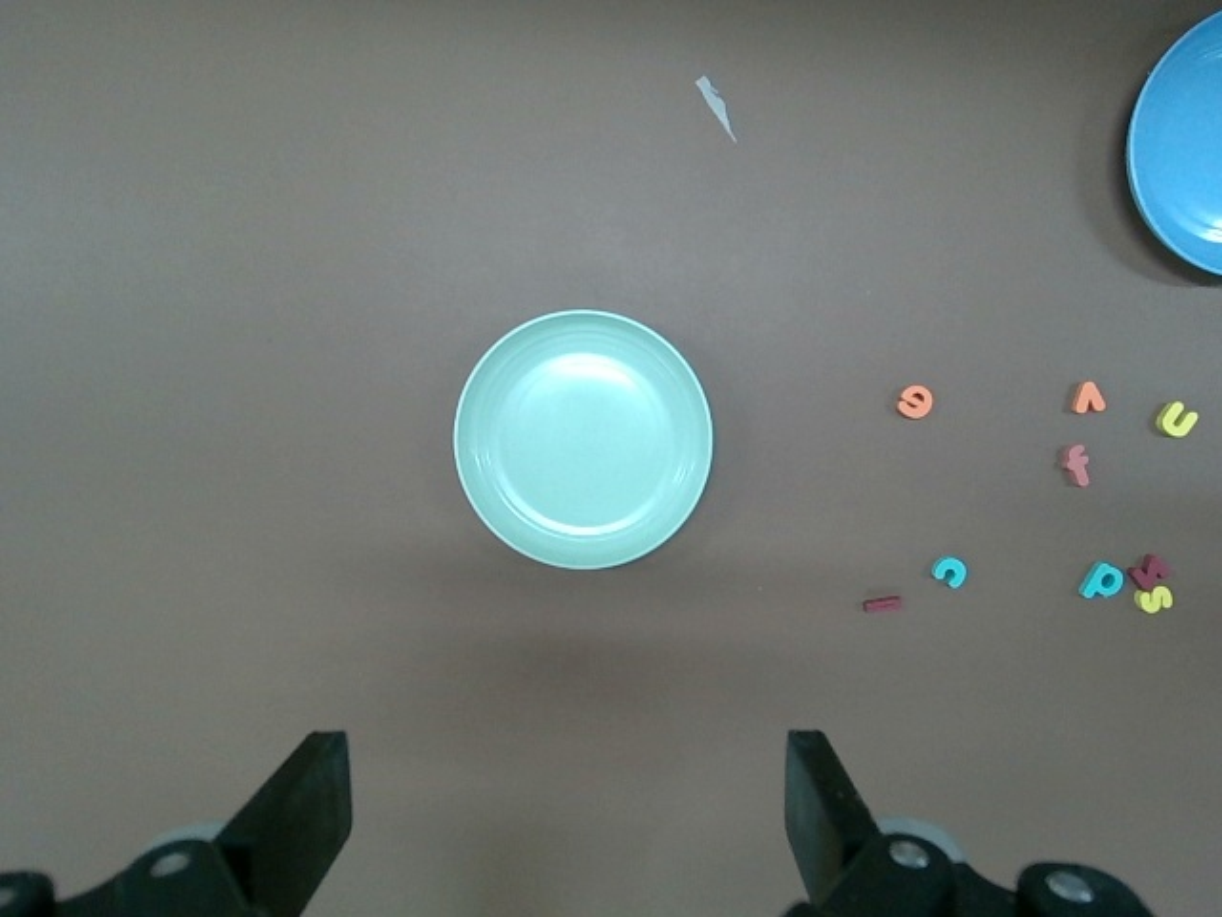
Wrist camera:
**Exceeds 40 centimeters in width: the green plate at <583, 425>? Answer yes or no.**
No.

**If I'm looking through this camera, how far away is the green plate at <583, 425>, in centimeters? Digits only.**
58.0

